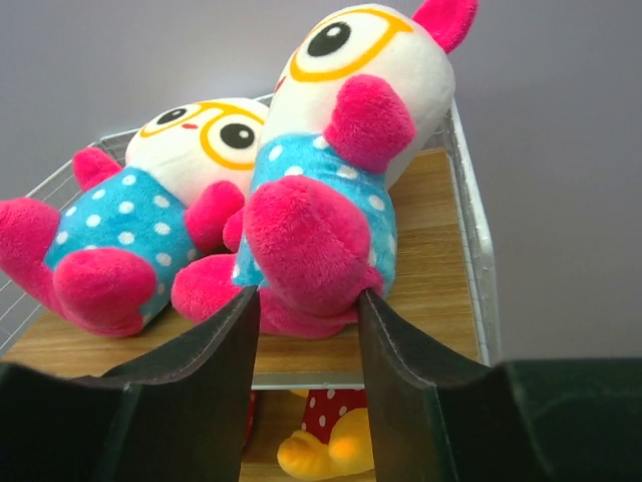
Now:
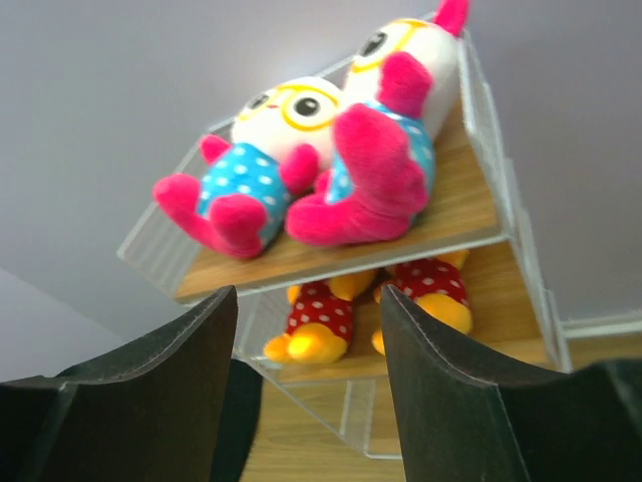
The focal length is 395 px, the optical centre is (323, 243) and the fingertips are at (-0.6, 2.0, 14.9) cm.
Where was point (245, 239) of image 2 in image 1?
[113, 318]
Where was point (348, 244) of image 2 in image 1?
[262, 334]
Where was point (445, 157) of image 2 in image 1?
[408, 238]
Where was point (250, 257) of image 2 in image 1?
[121, 337]
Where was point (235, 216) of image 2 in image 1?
[99, 287]
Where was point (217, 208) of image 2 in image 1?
[69, 271]
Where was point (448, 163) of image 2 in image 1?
[411, 248]
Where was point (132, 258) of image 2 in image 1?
out of view
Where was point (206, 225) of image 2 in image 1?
[52, 287]
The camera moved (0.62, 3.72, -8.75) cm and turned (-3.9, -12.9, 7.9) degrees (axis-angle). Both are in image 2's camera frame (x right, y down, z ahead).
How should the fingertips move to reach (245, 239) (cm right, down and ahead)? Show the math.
In image 1: (113, 318)
Lens distortion: small
Corrected for the turn = (113, 318) rotated by (3.9, 12.9, -7.9) degrees = (227, 305)
Disparity in y = 305 - 239 = 66 px
Pixels from centre = 305 - 243 = 62 px
Depth = (focal length * move down - pixels from centre * move ahead) / disparity = (395 * 3.72 - 62 * (-8.75)) / 66 = (1469.4 - (-542.5)) / 66 = 2011.9 / 66 = 30.5 cm
Right of the camera = (x - centre x) * depth / focal length = (245 - 323) * 30.5 / 395 = -6.0 cm
Down from the camera = (y - centre y) * depth / focal length = (239 - 243) * 30.5 / 395 = -0.3 cm
From the fingertips = (right, down, depth) - fingertips = (-6.0, -0.3, 30.5) - (-0.6, 2.0, 14.9) = (-5.4, -2.3, 15.6) cm
Is that point where the fingertips would close? no
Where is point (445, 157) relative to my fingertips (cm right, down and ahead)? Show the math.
In image 1: (408, 238)
Lens distortion: small
Corrected for the turn = (408, 238) rotated by (3.9, 12.9, -7.9) degrees = (504, 190)
Disparity in x = 504 - 445 = 59 px
Pixels from centre = 504 - 323 = 181 px
Depth = (focal length * move right - pixels from centre * move ahead) / disparity = (395 * 0.62 - 181 * (-8.75)) / 59 = (244.9 - (-1583.75)) / 59 = 1828.65 / 59 = 31.0 cm
Right of the camera = (x - centre x) * depth / focal length = (445 - 323) * 31.0 / 395 = 9.6 cm
Down from the camera = (y - centre y) * depth / focal length = (157 - 243) * 31.0 / 395 = -6.7 cm
From the fingertips = (right, down, depth) - fingertips = (9.6, -6.7, 31.0) - (-0.6, 2.0, 14.9) = (10.2, -8.7, 16.1) cm
Is that point where the fingertips would close? no
